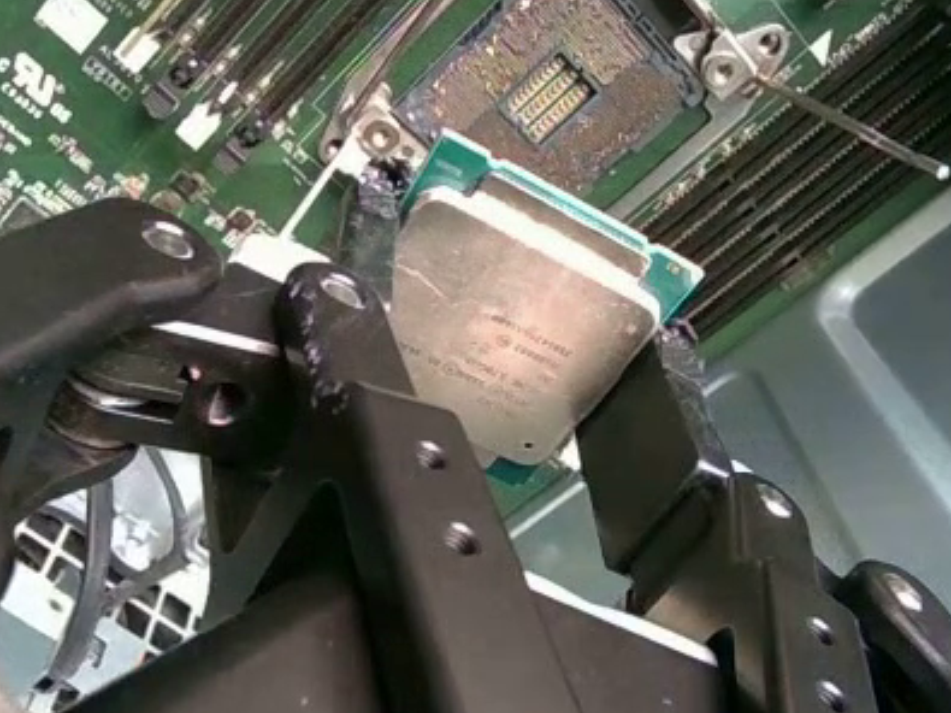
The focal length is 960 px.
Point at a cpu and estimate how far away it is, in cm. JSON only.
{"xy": [509, 302], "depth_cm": 14.2}
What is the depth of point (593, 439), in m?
0.149
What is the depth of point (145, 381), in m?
0.106
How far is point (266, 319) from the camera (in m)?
0.116
